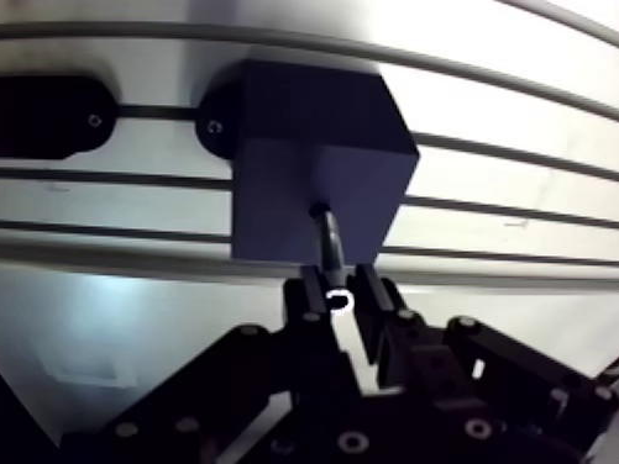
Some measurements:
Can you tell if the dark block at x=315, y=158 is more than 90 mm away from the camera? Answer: yes
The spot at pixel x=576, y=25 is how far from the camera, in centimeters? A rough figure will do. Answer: 23 cm
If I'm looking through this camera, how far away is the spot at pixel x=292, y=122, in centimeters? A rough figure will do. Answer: 19 cm
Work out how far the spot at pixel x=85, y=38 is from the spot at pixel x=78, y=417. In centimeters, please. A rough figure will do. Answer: 50 cm
